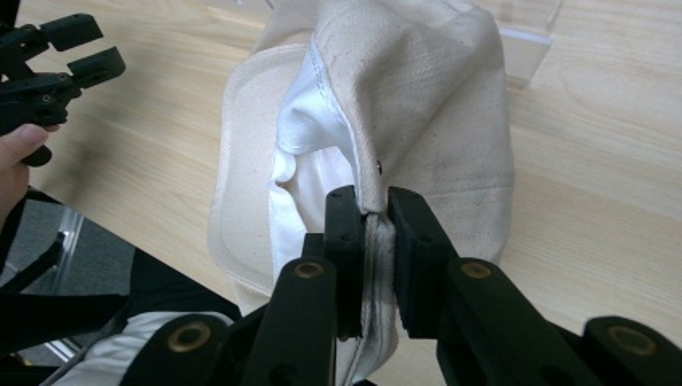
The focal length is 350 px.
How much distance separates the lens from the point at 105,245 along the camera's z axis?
3.929ft

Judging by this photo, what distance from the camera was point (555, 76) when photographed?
23.0cm

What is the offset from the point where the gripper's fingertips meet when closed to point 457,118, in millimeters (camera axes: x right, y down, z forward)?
(45, -41, 49)

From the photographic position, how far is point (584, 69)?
22.5cm

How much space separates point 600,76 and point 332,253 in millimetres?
237

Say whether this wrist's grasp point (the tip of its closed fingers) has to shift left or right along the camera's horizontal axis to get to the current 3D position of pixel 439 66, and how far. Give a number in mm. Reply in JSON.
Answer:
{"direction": "right", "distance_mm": 28}

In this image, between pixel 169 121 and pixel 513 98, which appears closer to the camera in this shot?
pixel 513 98

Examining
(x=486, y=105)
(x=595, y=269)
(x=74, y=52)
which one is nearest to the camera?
(x=486, y=105)

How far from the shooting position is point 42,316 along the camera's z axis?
45.3cm

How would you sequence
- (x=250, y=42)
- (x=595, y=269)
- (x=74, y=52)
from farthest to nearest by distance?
(x=74, y=52) > (x=250, y=42) > (x=595, y=269)

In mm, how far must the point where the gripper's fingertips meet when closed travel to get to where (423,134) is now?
62

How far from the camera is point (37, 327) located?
0.45 metres

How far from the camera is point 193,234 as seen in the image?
331 mm

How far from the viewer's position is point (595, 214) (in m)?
0.22

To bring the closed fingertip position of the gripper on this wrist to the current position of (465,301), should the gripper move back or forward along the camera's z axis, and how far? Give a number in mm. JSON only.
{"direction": "back", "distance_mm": 48}

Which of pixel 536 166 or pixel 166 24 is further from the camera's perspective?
pixel 166 24

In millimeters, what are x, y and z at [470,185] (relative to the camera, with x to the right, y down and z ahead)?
(63, -3, 168)

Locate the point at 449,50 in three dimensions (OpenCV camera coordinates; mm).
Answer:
(40, -52, 126)

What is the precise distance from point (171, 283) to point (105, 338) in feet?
0.36

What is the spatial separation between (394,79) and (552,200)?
0.553ft

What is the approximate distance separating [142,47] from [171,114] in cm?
8.3

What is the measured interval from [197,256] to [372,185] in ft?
0.92

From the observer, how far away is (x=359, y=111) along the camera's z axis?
10.2 centimetres

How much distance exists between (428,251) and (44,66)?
51.9 centimetres

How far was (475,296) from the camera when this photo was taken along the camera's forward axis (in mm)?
65

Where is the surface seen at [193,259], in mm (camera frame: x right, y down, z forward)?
(-139, 64, 331)

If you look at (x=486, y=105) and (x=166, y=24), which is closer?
(x=486, y=105)
